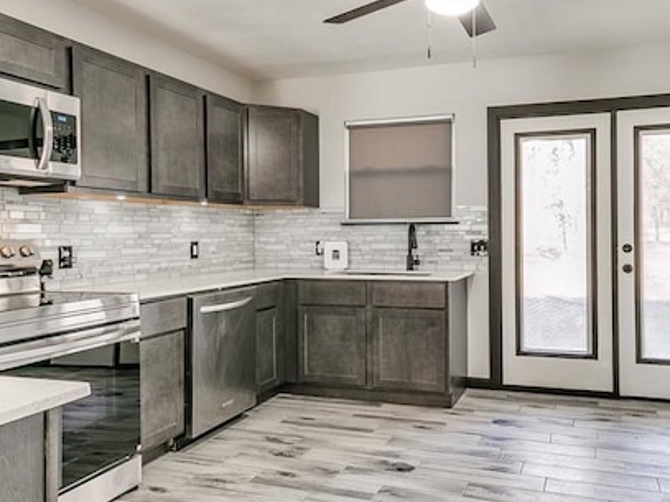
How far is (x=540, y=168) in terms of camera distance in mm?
4446

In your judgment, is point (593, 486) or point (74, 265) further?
point (74, 265)

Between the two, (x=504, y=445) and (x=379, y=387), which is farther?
(x=379, y=387)

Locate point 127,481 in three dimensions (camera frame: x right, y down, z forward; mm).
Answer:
(-905, 1010, 2958)

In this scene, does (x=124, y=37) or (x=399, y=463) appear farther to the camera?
(x=124, y=37)

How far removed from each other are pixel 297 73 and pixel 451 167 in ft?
4.69

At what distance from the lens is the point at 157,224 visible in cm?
423

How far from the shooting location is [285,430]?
3781 mm

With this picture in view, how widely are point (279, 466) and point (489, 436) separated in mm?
1184

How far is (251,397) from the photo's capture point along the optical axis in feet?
13.3

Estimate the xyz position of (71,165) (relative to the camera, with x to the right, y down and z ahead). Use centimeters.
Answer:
(-121, -40, 304)

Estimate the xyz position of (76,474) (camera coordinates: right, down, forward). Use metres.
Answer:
(-1.02, 0.89, 2.70)

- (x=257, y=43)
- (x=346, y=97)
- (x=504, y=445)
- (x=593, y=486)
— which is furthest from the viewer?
(x=346, y=97)

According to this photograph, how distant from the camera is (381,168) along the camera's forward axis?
4.92m

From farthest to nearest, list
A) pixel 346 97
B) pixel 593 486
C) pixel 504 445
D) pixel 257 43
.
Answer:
pixel 346 97
pixel 257 43
pixel 504 445
pixel 593 486

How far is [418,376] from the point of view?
417 centimetres

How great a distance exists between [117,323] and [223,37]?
6.76ft

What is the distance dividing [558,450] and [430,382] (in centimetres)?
101

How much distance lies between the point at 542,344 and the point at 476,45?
2130 millimetres

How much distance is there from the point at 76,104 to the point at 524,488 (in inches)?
107

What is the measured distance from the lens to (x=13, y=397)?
4.08 ft

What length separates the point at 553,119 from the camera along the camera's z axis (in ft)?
14.3

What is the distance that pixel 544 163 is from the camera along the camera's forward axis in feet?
14.6
